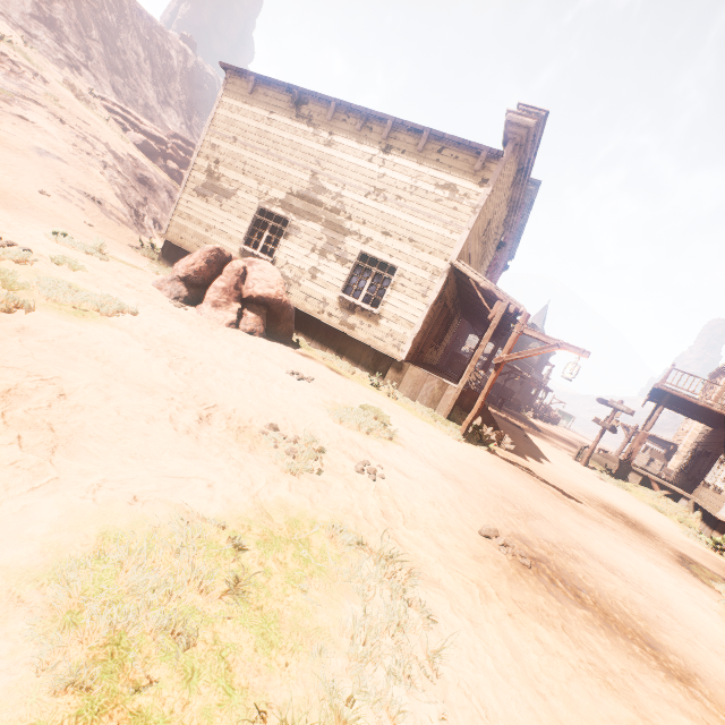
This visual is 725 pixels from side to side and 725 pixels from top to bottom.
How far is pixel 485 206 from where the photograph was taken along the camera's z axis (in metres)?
10.6

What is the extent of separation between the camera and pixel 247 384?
525 centimetres

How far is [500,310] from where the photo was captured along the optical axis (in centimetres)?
967

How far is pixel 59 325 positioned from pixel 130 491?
2.93 metres

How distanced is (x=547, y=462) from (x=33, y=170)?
72.1 feet

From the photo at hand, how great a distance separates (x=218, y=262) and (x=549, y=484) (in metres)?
9.77

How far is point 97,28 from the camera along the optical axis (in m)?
38.1

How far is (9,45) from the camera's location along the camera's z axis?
2288 cm

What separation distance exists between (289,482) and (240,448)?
1.94 feet

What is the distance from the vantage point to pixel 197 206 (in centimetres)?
1283

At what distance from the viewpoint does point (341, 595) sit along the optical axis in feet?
7.46

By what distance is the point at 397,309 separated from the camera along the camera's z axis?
10.7 m

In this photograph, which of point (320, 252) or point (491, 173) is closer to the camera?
point (491, 173)

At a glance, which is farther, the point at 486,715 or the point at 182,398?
the point at 182,398

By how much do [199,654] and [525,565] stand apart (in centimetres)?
350

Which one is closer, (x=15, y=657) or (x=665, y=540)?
(x=15, y=657)

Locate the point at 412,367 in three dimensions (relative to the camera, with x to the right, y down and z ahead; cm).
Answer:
(146, 15, 1047)

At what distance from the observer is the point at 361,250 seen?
11.0 metres

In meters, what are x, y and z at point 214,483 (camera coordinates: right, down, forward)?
(-1.11, 0.91, 2.73)

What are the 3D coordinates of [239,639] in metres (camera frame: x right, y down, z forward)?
(-0.58, 1.31, 1.72)

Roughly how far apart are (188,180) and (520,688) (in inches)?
609

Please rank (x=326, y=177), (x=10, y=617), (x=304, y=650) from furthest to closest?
(x=326, y=177) > (x=304, y=650) > (x=10, y=617)

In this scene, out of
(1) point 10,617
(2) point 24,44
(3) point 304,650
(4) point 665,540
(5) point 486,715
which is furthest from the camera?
(2) point 24,44
